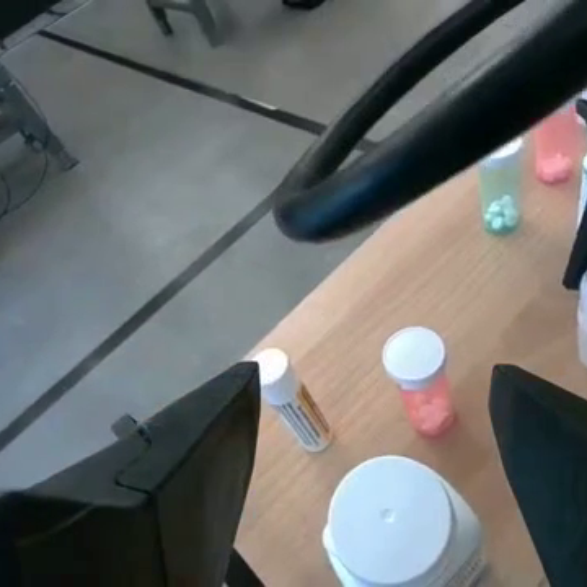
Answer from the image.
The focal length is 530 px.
### I'm trying to aim at the bottle at column 286, row 393 — tell me the sideways and up/down shift.
a: 33 mm to the right and 62 mm down
b: 33 mm to the left and 62 mm up
c: 33 mm to the right and 62 mm up
d: 33 mm to the left and 62 mm down
d: 33 mm to the left and 62 mm down

### The gripper tips — how far from the white cap at column 416, row 351?
a: 210 mm
b: 385 mm
c: 63 mm
d: 115 mm
d: 115 mm

### What forward distance along the gripper's pointing direction separates the fingertips from the bottle at column 286, row 393?
a: 230 mm
b: 105 mm
c: 342 mm
d: 155 mm
b: 105 mm

